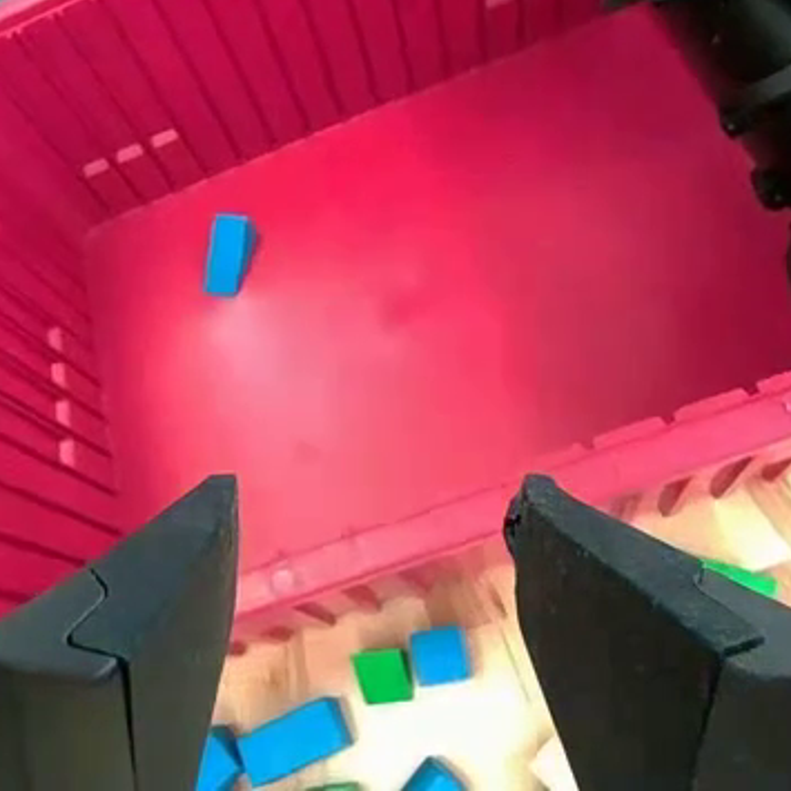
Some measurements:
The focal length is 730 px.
Q1. How far off is the bin seen at <346, 370> from whoever took this picture?
A1. about 0.536 m

